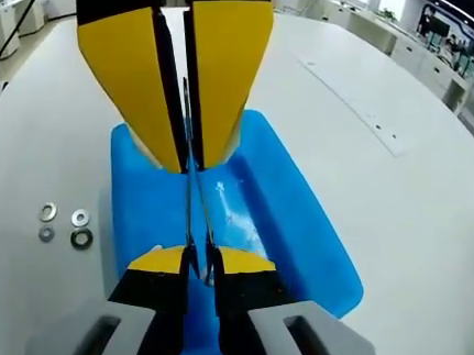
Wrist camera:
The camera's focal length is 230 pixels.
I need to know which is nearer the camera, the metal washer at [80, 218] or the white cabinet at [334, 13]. metal washer
